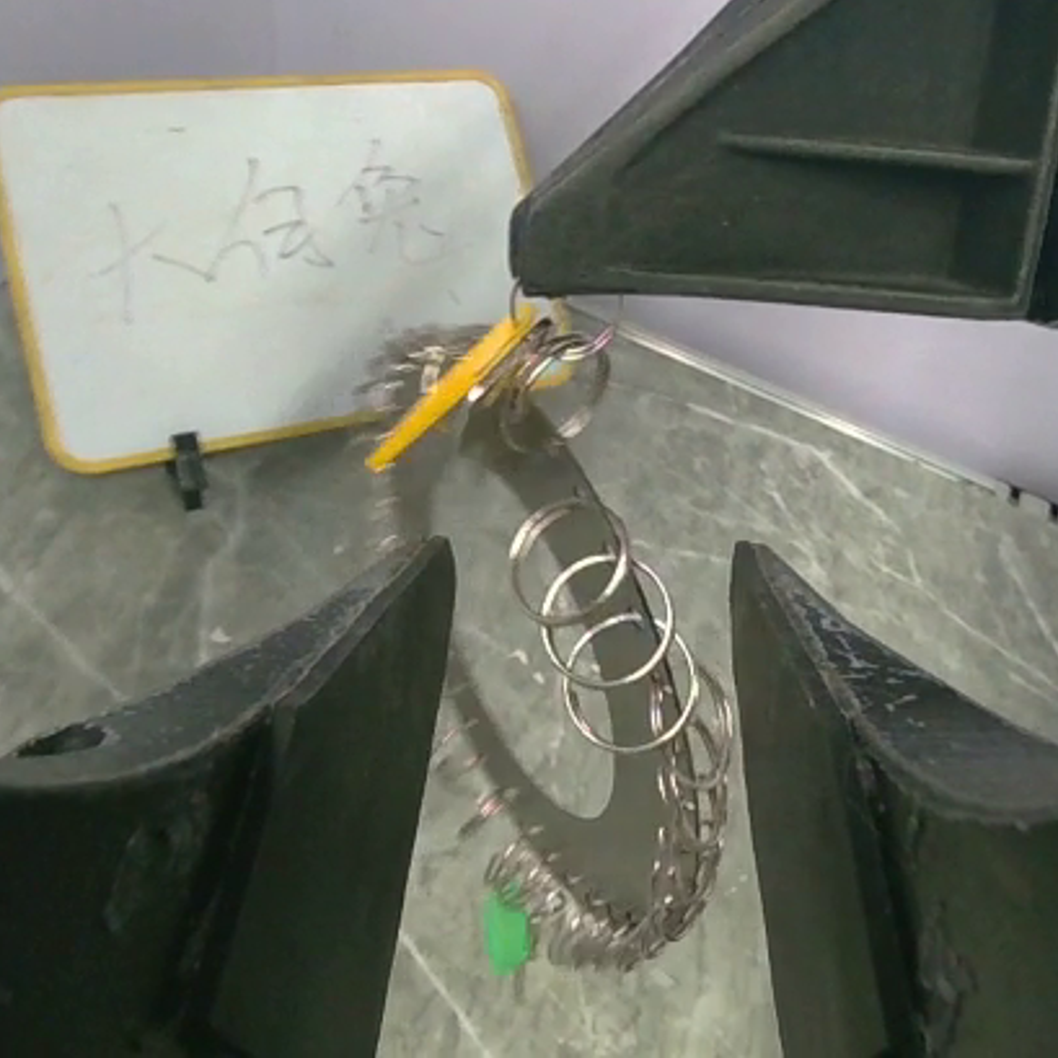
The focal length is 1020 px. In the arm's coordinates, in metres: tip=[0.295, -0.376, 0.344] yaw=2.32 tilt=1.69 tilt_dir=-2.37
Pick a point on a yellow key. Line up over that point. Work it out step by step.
Yellow key: pixel (497, 345)
Spot straight below the gripper: below the picture
Offset right in the picture ≈ -0.025 m
Offset up in the picture ≈ 0.032 m
Picture right, in the arm's axes = (cos(yaw), sin(yaw)) = (cos(2.32), sin(2.32)) = (-0.681, 0.732)
Picture up, in the arm's axes = (-sin(yaw), cos(yaw)) = (-0.732, -0.681)
Move = offset right · picture right + offset up · picture up = -0.025 · (-0.681, 0.732) + 0.032 · (-0.732, -0.681) = (-0.006, -0.040) m
Target = tip + move = (0.295, -0.376) + (-0.006, -0.040) = (0.289, -0.416) m
Distance to move = √((-0.006)² + (-0.040)²) = 0.040 m
Lined up before the move (within 0.02 m)? 0.040 ≥ 0.02, so no
